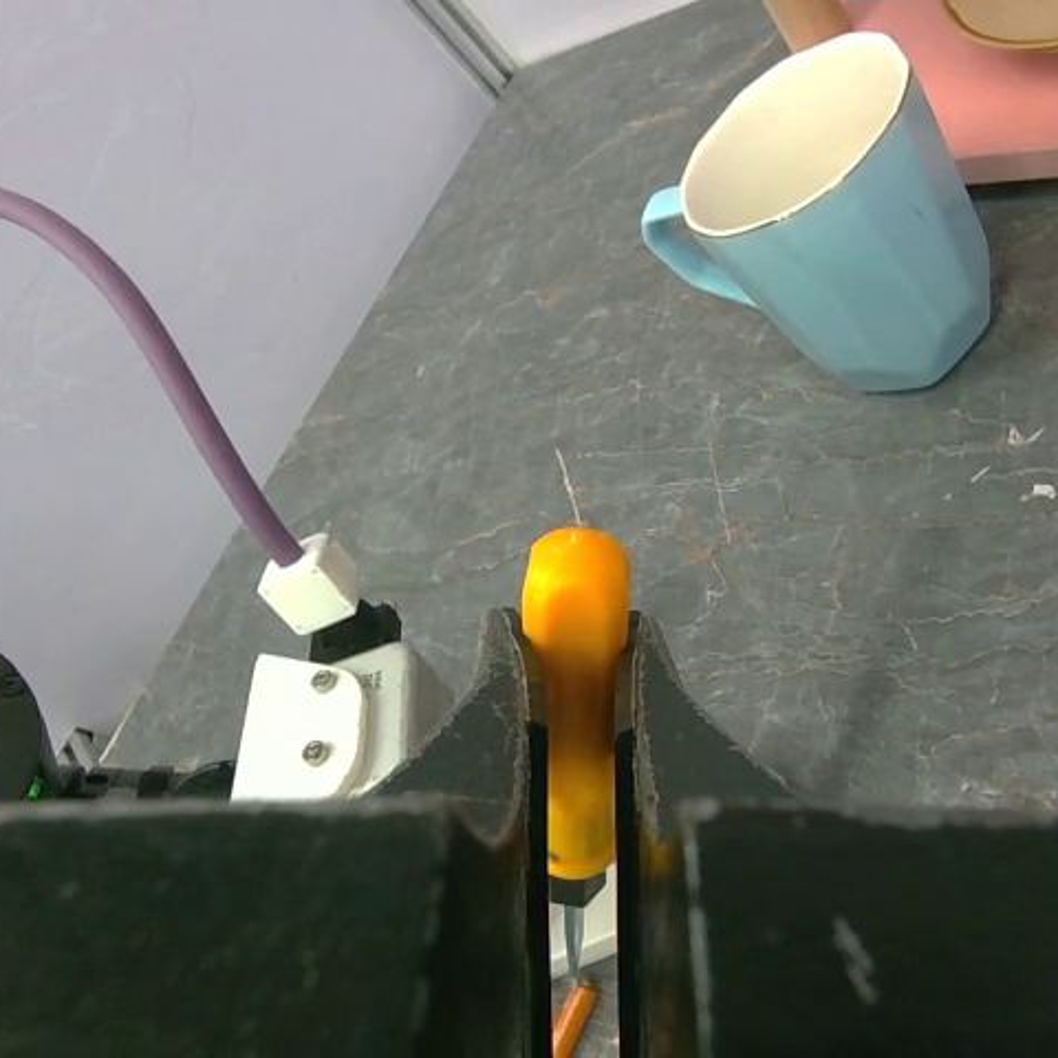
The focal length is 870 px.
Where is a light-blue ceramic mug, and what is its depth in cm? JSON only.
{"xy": [845, 208], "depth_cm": 25.5}
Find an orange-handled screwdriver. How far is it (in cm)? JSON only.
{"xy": [574, 585], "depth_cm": 11.9}
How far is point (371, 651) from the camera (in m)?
0.210
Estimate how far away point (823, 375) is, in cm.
37.2
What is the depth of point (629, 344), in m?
0.474
